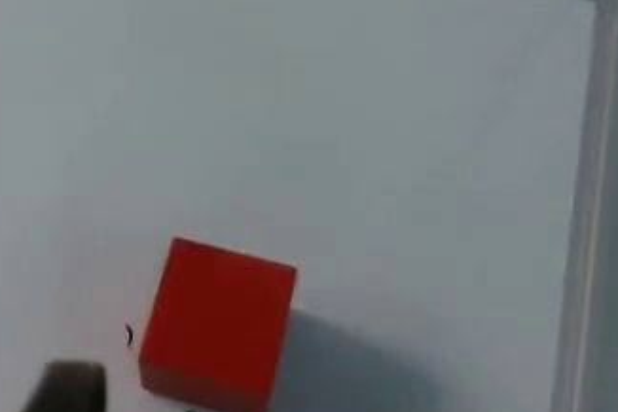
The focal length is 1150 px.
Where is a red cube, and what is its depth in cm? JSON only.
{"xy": [218, 321], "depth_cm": 42.3}
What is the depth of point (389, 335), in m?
0.473
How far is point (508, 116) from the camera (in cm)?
51.5
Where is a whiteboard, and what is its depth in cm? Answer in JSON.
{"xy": [67, 80], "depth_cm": 53.6}
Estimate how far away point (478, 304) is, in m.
0.477
